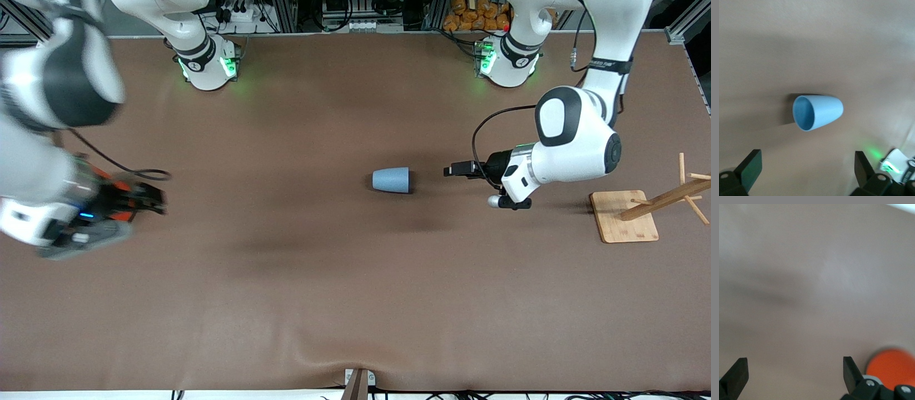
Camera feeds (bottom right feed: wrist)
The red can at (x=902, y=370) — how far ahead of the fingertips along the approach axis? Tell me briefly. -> Around 0.246 meters forward.
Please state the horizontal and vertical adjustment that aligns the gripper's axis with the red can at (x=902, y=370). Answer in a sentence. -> The move is 0.270 meters right and 0.158 meters down.
